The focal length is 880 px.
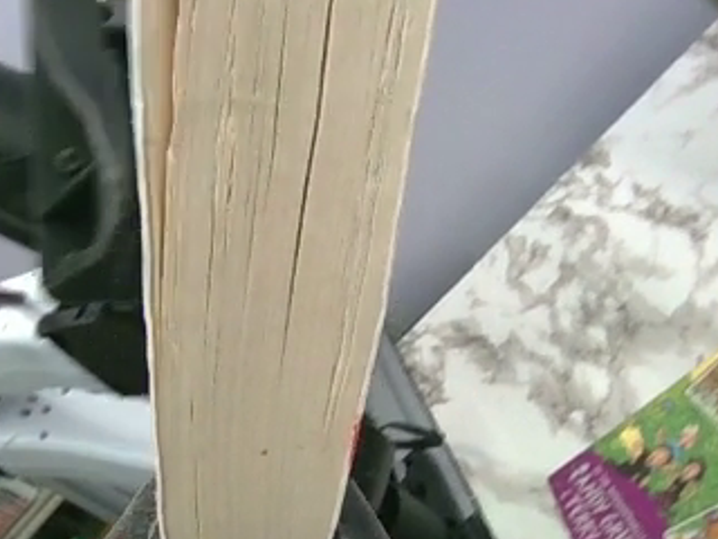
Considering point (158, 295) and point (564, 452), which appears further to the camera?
point (564, 452)

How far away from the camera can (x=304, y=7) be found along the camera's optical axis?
0.089 m

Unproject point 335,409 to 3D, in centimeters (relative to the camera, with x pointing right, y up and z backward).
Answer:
(-0.3, -1.6, -10.1)

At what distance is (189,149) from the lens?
3.58 inches

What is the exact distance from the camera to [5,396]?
0.492 meters

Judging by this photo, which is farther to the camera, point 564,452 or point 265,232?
point 564,452

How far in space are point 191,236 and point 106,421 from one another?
47.0cm

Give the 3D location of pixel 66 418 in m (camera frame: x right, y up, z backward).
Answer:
(-0.184, -0.093, -0.534)

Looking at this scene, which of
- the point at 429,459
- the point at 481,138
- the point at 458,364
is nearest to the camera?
the point at 429,459

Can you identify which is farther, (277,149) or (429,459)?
(429,459)

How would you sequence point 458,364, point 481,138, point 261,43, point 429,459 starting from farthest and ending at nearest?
1. point 481,138
2. point 458,364
3. point 429,459
4. point 261,43

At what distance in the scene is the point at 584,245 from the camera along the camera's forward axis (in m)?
0.681

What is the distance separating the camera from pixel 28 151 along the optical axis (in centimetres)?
32.2

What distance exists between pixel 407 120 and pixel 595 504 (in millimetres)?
439

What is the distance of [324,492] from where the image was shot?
0.104 metres

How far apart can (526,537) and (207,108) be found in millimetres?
504

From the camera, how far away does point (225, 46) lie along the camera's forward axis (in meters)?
0.089

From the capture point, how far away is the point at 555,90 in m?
0.776

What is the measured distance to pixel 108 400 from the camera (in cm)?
53.9

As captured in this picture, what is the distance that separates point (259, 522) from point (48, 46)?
18.1 cm

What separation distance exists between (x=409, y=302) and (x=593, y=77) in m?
0.247

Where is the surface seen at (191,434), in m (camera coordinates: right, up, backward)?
(-0.019, -0.019, -0.100)
